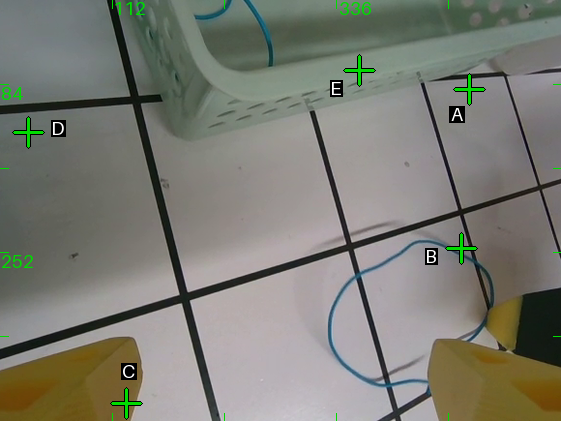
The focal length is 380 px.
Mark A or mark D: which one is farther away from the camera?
Mark A is the more distant one.

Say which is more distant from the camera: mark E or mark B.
Mark B is deeper.

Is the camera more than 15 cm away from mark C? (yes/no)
No

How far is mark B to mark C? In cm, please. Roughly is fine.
It comes to 24 cm.

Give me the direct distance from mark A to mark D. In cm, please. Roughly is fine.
Approximately 30 cm.

